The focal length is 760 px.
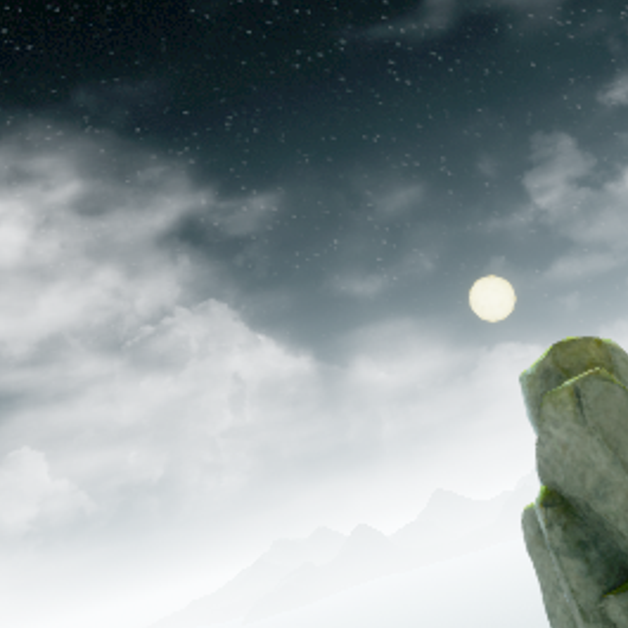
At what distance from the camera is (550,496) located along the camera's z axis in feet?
51.4

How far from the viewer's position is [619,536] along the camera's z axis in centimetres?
1459

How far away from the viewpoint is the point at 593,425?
14.9m

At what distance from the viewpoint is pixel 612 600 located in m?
14.4

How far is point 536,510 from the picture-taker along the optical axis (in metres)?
16.0

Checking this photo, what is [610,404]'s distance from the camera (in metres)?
15.0

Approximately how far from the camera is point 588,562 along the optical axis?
14969 mm

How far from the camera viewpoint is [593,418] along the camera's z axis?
14.9 metres

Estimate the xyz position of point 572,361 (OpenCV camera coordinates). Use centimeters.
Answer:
(562, 98, 1648)

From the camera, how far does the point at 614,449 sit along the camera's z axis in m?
14.6
